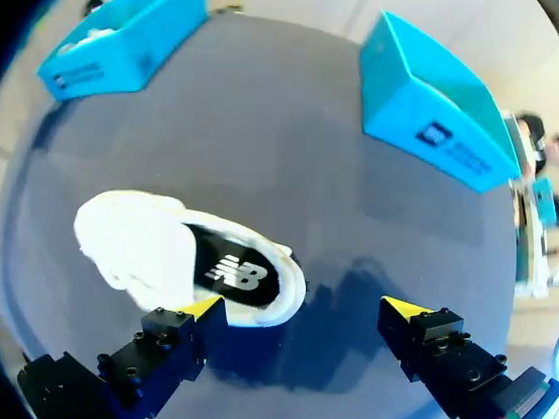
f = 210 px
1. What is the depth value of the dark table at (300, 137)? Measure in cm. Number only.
30
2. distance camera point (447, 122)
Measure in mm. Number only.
228
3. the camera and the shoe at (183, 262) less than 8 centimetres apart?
No.
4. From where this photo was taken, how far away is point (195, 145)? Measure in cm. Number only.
28
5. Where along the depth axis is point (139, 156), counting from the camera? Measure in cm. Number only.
26
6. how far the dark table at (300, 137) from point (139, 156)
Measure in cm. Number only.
24
